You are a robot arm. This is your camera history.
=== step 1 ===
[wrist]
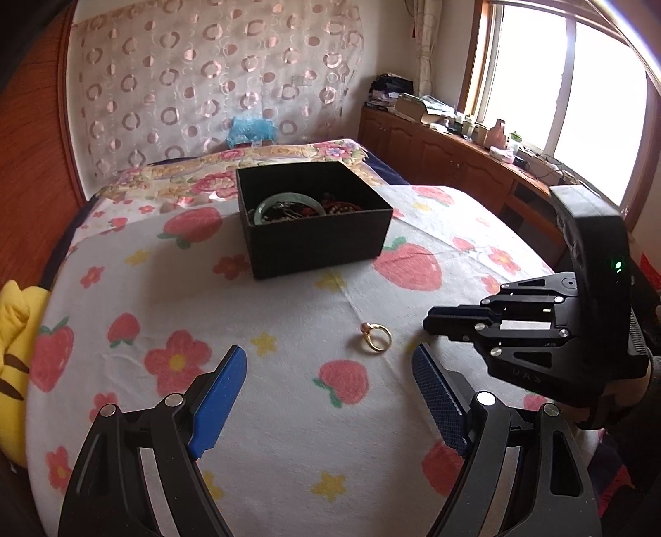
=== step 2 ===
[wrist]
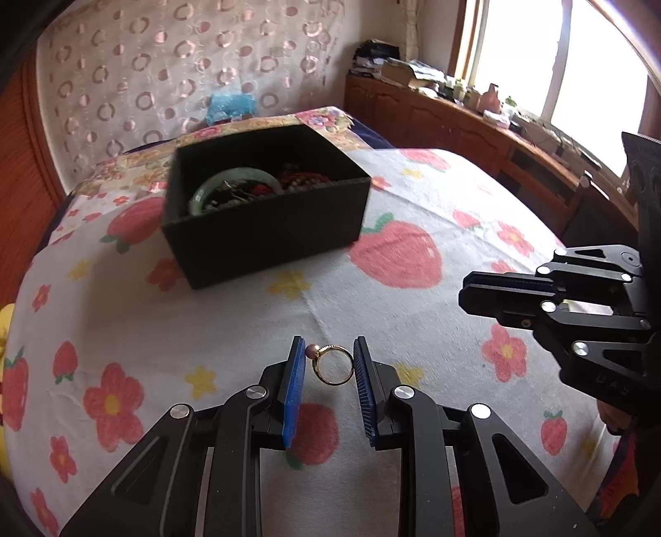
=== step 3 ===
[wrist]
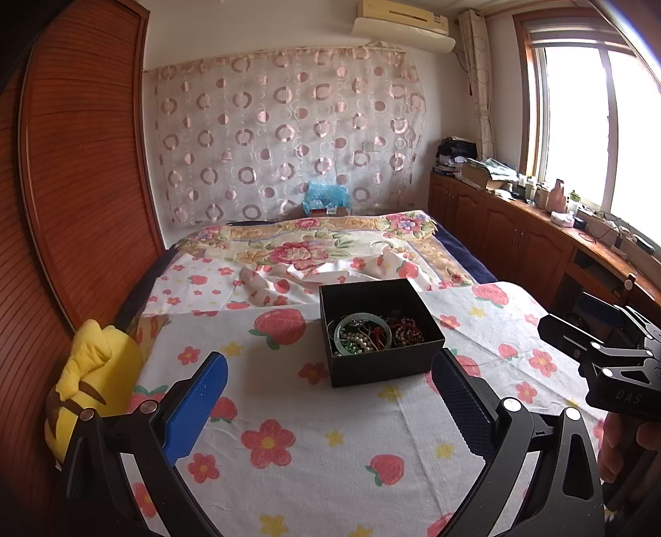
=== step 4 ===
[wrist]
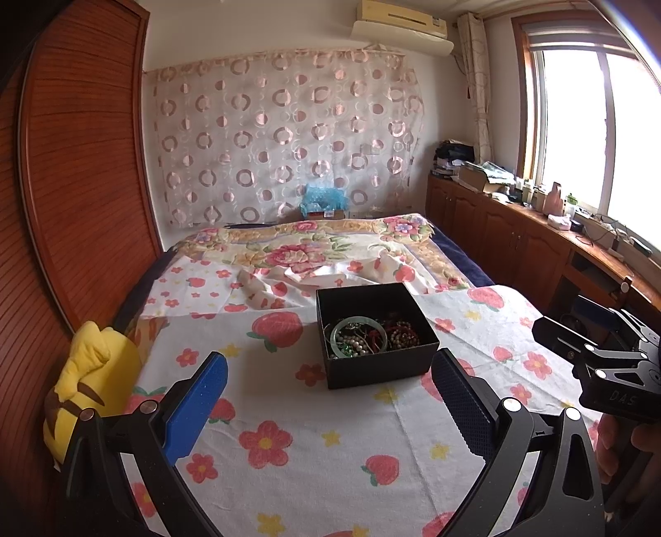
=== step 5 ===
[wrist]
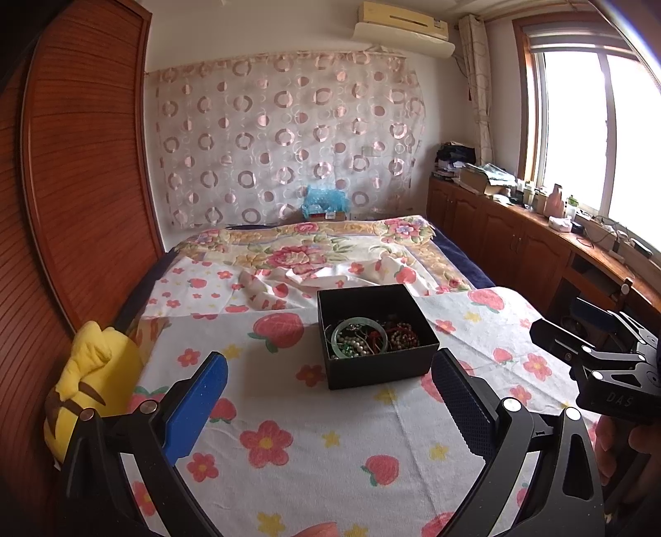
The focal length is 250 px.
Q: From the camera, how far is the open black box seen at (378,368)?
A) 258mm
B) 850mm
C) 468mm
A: A
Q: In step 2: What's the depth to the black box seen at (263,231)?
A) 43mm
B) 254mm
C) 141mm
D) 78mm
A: C
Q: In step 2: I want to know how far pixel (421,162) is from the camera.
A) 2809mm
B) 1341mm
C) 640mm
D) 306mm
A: D
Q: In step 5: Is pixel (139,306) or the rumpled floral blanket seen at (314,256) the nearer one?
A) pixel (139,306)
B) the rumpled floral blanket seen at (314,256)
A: A
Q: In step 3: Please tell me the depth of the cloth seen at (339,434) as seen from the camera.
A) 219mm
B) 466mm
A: A
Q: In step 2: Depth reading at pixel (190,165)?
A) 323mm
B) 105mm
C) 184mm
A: C
